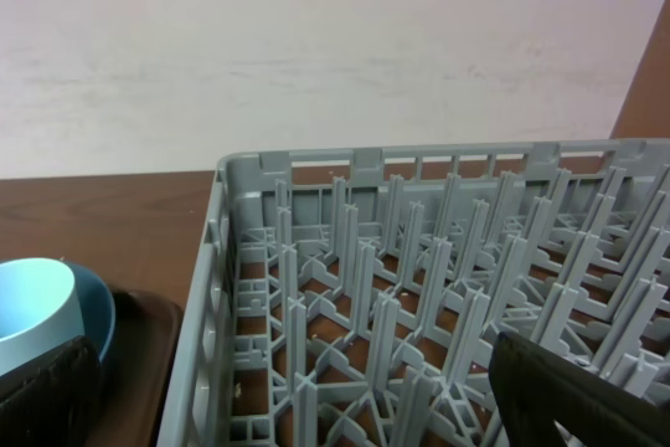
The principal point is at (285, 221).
From the spot where the gripper fingertips meet, where is the light blue cup? I want three numbers in mm, along the camera axes x forward, y left, z up.
(174, 188, -28)
